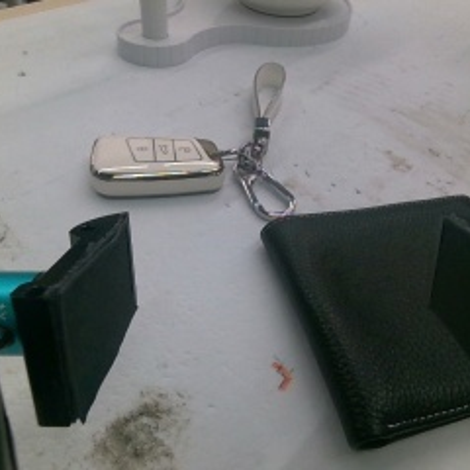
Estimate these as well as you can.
If the black leather wallet seen at <353, 257> were moved halfway toward the fob seen at <140, 165>, would it then be right of the fob seen at <140, 165> in the camera's view?
Answer:
yes
After the fob seen at <140, 165> and the black leather wallet seen at <353, 257> trade places, the fob seen at <140, 165> ends up on which side of where it started in the image, right or left?
Answer:
right
